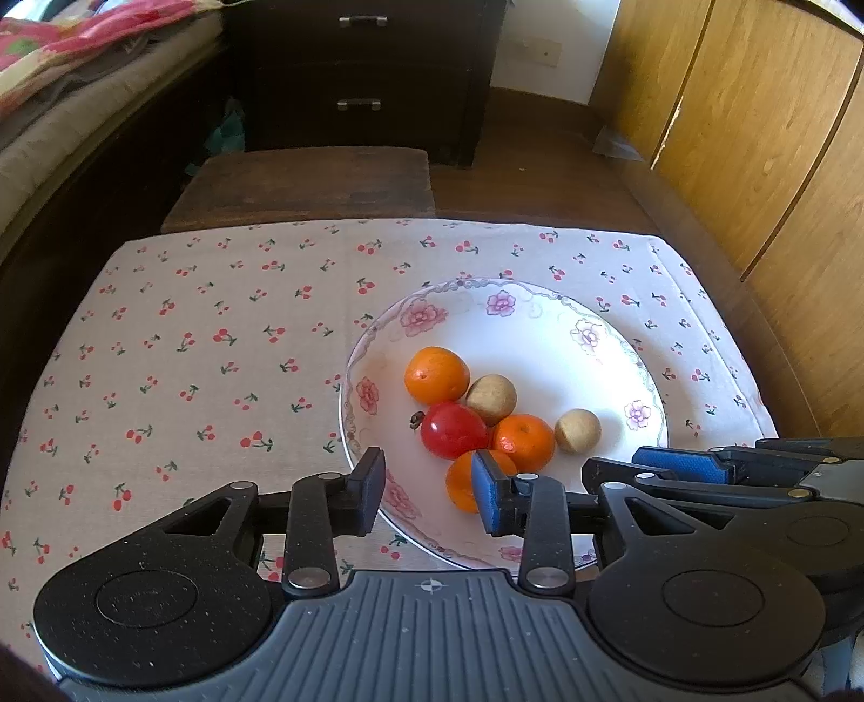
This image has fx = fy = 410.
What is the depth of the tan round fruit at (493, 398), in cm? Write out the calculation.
Physical size: about 2.6 cm
Endpoints: (476, 380), (509, 414)
Size in the image = sqrt((509 - 476)^2 + (414 - 380)^2) = 47 px
Depth = focal length * physical size / size in the image = 410 * 2.6 / 47 = 22.7 cm
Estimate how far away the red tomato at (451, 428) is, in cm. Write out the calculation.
Physical size: about 3.2 cm
Endpoints: (421, 439), (480, 418)
Size in the image = sqrt((480 - 421)^2 + (439 - 418)^2) = 63 px
Depth = focal length * physical size / size in the image = 410 * 3.2 / 63 = 20.8 cm
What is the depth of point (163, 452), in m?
0.20
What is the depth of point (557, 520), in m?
0.08
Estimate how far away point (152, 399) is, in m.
0.22
